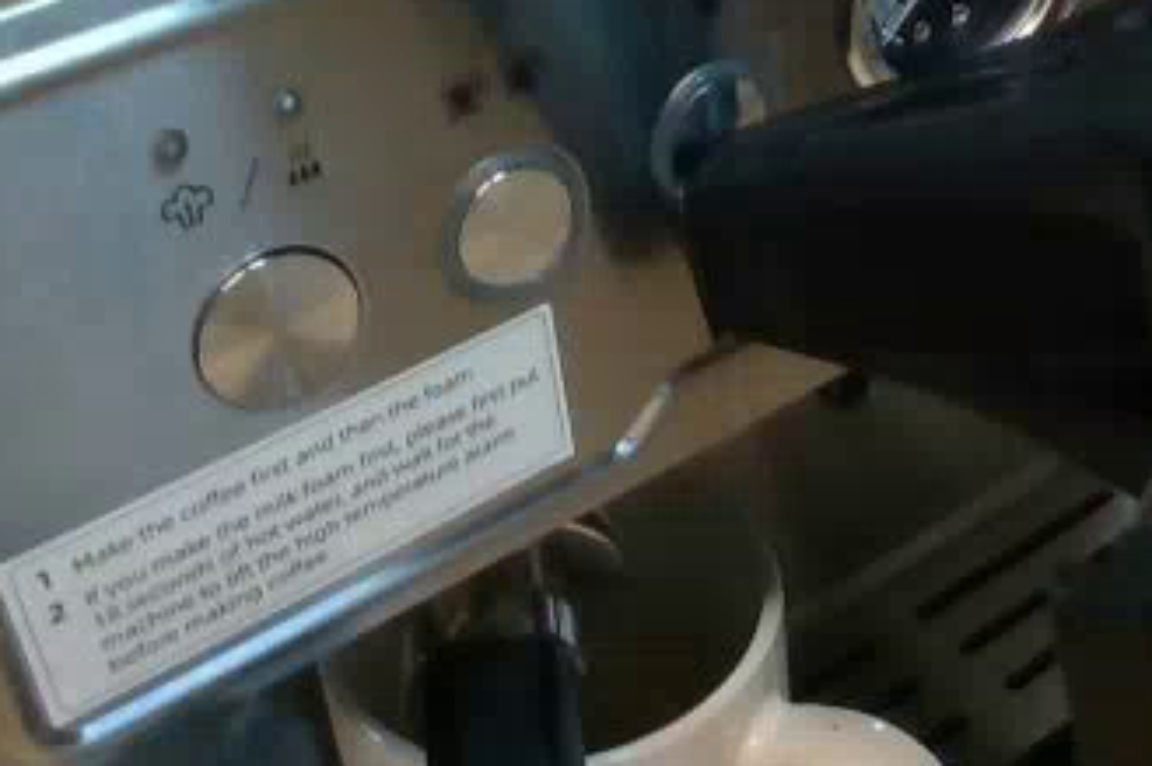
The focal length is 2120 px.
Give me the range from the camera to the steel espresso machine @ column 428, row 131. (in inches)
It's roughly 9.2 inches from the lens.
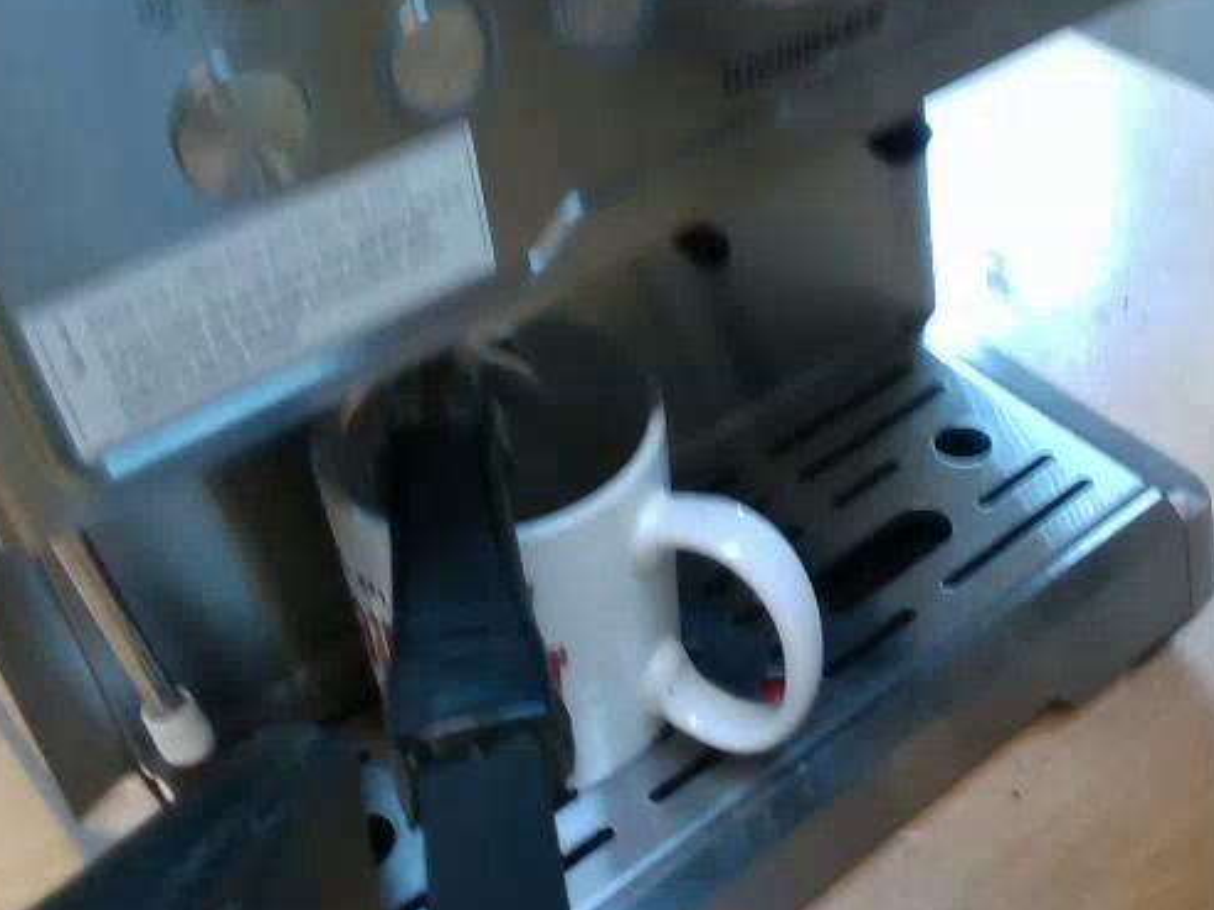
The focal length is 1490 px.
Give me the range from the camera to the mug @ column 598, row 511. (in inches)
It's roughly 13.0 inches from the lens.
